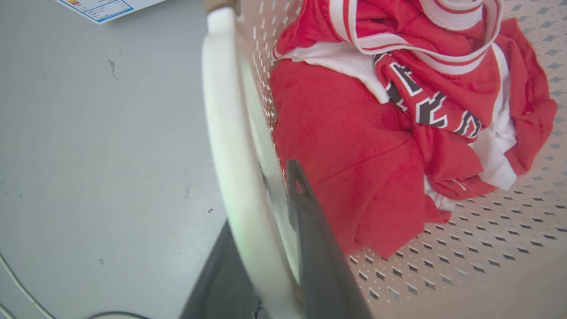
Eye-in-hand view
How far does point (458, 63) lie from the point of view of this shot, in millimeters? It's 186 millimeters away.
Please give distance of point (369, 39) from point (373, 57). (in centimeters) Approximately 2.1 centimeters.
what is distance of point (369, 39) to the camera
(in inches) Estimated at 7.3 inches.
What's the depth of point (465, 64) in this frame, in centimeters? Its depth is about 18.6 centimeters.
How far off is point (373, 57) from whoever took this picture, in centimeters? Depth: 20.2 centimeters.
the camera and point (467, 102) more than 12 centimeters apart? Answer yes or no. yes
